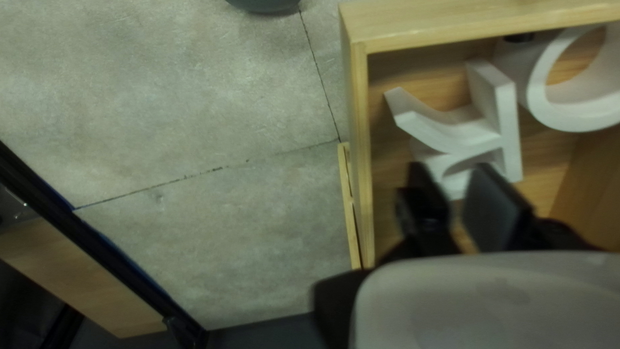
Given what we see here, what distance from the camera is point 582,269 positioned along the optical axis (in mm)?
78

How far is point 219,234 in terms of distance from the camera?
42.0 centimetres

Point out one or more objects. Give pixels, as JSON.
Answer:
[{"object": "white ring", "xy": [572, 107]}]

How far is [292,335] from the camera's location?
21.79 inches

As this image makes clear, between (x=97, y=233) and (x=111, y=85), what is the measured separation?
206mm

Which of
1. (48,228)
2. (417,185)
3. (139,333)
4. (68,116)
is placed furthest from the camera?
(139,333)

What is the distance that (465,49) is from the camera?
185 millimetres

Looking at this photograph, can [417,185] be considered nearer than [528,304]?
No

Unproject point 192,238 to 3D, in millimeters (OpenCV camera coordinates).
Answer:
(-144, 77, 424)

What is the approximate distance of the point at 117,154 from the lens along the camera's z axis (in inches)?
13.36

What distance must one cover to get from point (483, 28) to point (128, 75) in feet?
0.89

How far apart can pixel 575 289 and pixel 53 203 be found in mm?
441

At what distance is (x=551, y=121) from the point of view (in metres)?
0.17

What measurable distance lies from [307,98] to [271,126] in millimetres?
44

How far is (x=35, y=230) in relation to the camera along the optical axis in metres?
0.41

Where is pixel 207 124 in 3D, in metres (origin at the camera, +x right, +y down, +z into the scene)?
(-0.095, -0.047, 0.320)

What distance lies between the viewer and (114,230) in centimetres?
41.1

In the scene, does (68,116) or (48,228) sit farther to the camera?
(48,228)
